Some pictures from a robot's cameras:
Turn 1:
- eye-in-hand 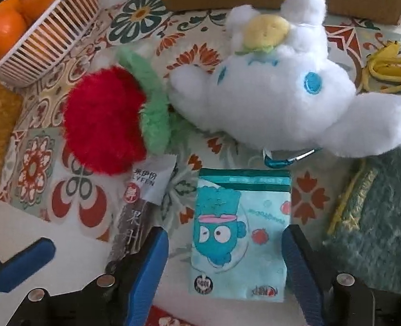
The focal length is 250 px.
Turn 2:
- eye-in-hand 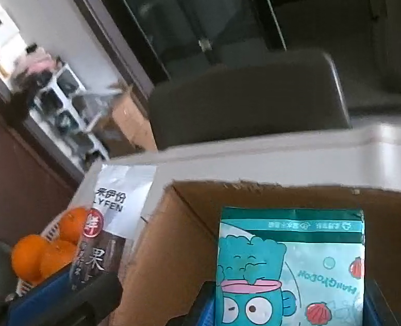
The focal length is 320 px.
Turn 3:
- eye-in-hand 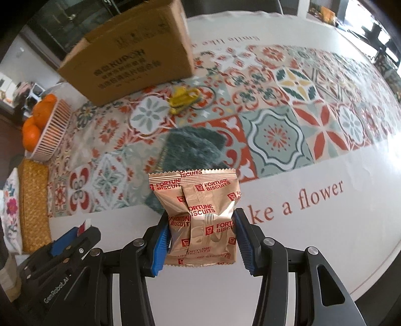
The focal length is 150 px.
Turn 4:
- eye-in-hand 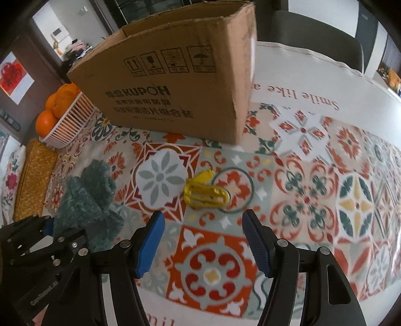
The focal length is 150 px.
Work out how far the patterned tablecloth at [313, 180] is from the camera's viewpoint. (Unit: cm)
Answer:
From the viewpoint of this photo, the patterned tablecloth at [313, 180] is 15.4 cm away.
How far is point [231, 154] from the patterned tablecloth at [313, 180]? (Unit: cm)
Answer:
A straight line from point [231, 154] to the patterned tablecloth at [313, 180] would be 11.0 cm long.
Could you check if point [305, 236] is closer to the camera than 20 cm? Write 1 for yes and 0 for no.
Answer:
1
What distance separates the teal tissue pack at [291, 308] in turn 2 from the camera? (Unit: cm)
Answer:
From the lens, the teal tissue pack at [291, 308] in turn 2 is about 9.1 cm away.
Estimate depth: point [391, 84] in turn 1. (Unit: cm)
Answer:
The depth at point [391, 84] in turn 1 is 13.1 cm.
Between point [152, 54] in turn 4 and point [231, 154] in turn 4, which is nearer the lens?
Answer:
Of point [231, 154] in turn 4 and point [152, 54] in turn 4, the camera is closer to point [152, 54] in turn 4.
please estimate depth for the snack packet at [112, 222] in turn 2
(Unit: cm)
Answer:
The camera is separated from the snack packet at [112, 222] in turn 2 by 14.4 cm.
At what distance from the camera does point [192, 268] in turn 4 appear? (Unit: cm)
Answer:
The z-distance from the camera to point [192, 268] in turn 4 is 14.7 cm.
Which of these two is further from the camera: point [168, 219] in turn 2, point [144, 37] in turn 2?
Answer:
Of point [168, 219] in turn 2 and point [144, 37] in turn 2, the one farther from the camera is point [144, 37] in turn 2.
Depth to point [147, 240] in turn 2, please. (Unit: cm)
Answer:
Point [147, 240] in turn 2 has a depth from the camera of 27.2 cm.
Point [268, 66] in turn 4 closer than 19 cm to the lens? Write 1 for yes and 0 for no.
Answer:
0
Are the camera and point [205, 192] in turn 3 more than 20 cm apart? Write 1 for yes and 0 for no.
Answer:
0
